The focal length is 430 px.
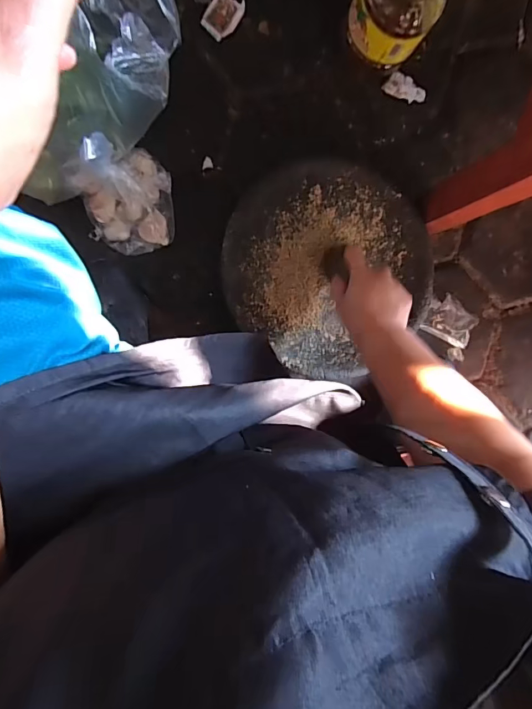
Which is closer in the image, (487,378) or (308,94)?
(308,94)

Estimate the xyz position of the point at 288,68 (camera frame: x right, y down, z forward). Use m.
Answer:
(0.034, -0.422, 0.634)

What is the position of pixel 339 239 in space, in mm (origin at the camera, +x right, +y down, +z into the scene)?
(106, -164, 611)

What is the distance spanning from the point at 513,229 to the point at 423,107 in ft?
0.802

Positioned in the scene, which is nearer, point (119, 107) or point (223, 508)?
point (223, 508)

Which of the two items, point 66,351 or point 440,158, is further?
point 440,158

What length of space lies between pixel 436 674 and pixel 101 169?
52.5cm

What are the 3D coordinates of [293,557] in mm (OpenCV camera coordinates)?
(10, 71, 149)

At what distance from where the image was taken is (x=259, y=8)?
61.6cm

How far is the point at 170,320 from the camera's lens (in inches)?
24.12

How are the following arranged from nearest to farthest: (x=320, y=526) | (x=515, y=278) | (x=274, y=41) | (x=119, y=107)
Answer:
1. (x=320, y=526)
2. (x=119, y=107)
3. (x=274, y=41)
4. (x=515, y=278)

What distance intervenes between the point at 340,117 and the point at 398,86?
99 millimetres

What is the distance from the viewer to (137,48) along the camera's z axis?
0.446 m

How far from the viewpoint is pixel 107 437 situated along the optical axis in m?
0.266

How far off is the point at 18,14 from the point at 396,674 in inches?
8.80

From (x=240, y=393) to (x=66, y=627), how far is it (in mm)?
199

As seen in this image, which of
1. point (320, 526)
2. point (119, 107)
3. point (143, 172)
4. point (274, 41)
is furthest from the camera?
point (274, 41)

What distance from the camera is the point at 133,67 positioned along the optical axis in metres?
0.454

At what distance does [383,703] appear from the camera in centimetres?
12.5

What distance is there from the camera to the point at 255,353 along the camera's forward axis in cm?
51.3

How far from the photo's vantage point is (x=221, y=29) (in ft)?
1.978

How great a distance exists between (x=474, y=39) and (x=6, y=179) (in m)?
0.797

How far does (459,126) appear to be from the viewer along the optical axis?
2.175 ft
